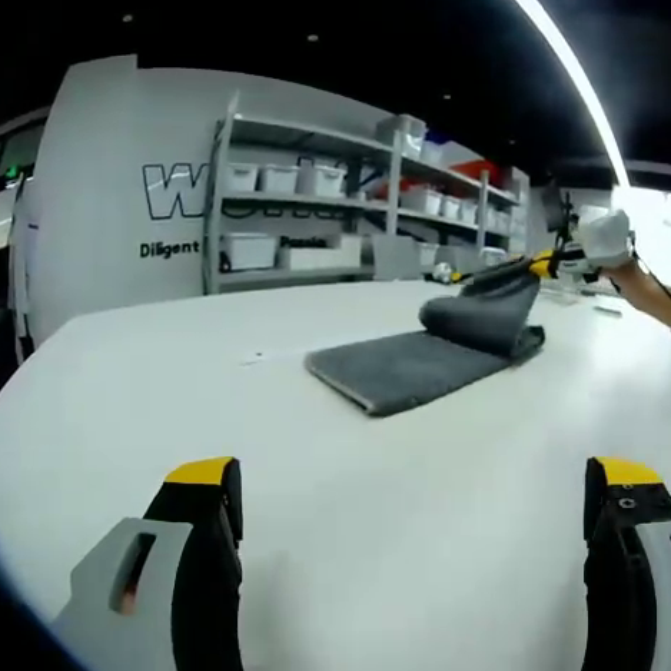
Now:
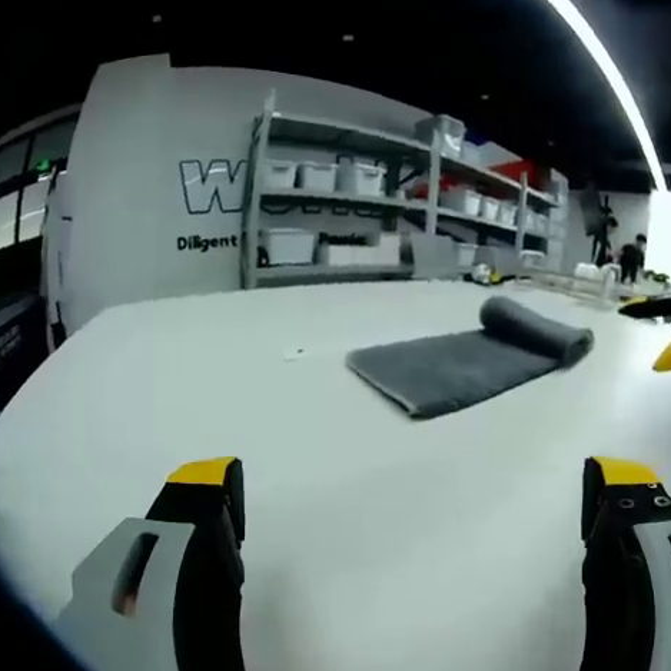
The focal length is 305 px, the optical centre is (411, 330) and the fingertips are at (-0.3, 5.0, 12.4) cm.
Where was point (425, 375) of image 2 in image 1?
[383, 374]
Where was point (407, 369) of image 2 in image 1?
[364, 369]
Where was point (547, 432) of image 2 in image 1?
[503, 427]
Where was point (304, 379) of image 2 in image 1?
[264, 382]
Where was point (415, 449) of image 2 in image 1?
[379, 448]
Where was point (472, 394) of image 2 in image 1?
[430, 391]
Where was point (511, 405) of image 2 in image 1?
[468, 401]
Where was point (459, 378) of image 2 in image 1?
[417, 375]
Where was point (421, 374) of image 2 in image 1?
[379, 373]
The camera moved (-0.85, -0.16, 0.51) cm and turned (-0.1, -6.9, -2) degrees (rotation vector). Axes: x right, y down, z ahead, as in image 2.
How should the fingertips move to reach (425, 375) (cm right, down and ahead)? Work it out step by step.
Match in image 1: (383, 374)
Lens distortion: small
With the camera's turn undone = (383, 374) rotated by (0.1, 6.9, 2) degrees = (418, 373)
Shift in x = 418 - 425 = -7 px, too small to triangulate
Depth: about 33.4 cm
Right of the camera = (x - centre x) * depth / focal length = (425 - 411) * 33.4 / 305 = 1.5 cm
Down from the camera = (y - centre y) * depth / focal length = (375 - 330) * 33.4 / 305 = 4.9 cm
From the fingertips = (right, down, depth) - fingertips = (1.5, 4.9, 33.4) - (-0.3, 5.0, 12.4) = (1.8, -0.1, 21.0) cm
Between the fingers? no
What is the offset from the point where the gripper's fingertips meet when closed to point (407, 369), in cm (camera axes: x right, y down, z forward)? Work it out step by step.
Match in image 1: (364, 369)
Lens distortion: small
With the camera's turn undone = (364, 369) rotated by (0.1, 6.9, 2) degrees = (400, 367)
Shift in x = 400 - 407 = -7 px, too small to triangulate
Depth: about 34.9 cm
Right of the camera = (x - centre x) * depth / focal length = (407 - 411) * 34.9 / 305 = -0.5 cm
Down from the camera = (y - centre y) * depth / focal length = (369 - 330) * 34.9 / 305 = 4.5 cm
From the fingertips = (right, down, depth) - fingertips = (-0.5, 4.5, 34.9) - (-0.3, 5.0, 12.4) = (-0.2, -0.5, 22.5) cm
Between the fingers? no
